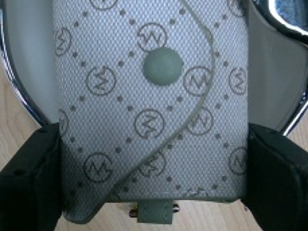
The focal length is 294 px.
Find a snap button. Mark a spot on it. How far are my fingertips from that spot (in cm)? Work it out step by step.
Where the fingertips would meet: at (152, 140), depth ≈ 11.2 cm
Snap button: at (163, 66), depth ≈ 7.6 cm
Ahead = object depth − fingertip depth = 7.6 − 11.2 = -3.6 cm
Right of the fingertips ≈ 0.0 cm
Down from the fingertips ≈ -2.1 cm
Straight-line distance = √(ahead² + right² + down²) = √((-3.6)² + 0.0² + (-2.1)²) = 4.2 cm
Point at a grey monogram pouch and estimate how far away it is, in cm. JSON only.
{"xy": [149, 89], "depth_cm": 7.8}
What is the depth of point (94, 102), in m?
0.079
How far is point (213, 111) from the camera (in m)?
0.079
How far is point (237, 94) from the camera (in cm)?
8.0
